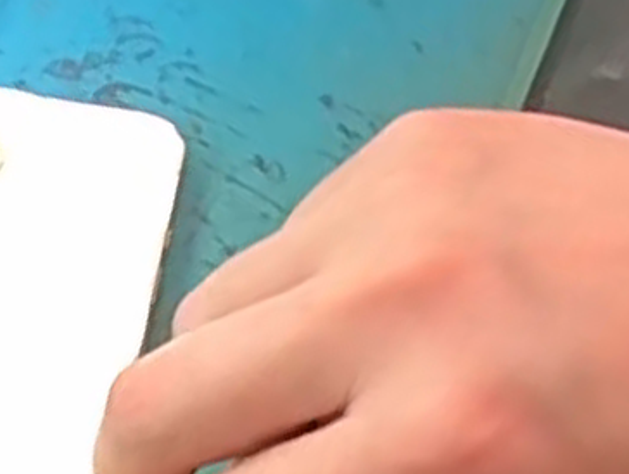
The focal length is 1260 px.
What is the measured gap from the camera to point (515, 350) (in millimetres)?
188

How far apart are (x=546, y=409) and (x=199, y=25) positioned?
0.183 meters

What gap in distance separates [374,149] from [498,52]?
126 mm

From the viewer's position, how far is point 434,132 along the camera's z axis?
219 mm

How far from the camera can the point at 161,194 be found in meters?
0.300

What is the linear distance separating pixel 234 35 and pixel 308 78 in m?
0.024

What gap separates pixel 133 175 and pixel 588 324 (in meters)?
0.138

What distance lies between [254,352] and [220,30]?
0.158 meters

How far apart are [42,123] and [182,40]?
0.159 ft

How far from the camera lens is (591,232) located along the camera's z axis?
207 mm

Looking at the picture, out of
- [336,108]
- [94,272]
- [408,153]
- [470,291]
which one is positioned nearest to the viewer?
[470,291]

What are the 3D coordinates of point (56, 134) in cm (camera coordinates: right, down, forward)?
(-6.3, -2.5, 30.5)

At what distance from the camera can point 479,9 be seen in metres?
0.346

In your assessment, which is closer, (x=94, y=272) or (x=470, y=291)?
(x=470, y=291)

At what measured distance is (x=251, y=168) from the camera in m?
0.316

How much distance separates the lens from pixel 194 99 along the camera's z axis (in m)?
0.325

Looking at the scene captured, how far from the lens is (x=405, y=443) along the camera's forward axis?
0.183 meters

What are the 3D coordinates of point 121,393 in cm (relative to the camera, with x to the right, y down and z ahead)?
(-3.2, 2.6, 20.9)

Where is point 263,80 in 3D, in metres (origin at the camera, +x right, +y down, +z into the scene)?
(-0.013, -0.040, 0.330)

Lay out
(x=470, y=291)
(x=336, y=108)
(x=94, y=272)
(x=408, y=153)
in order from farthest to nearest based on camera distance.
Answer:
(x=336, y=108)
(x=94, y=272)
(x=408, y=153)
(x=470, y=291)

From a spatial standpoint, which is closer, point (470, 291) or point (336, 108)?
point (470, 291)

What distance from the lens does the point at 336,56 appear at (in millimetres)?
335
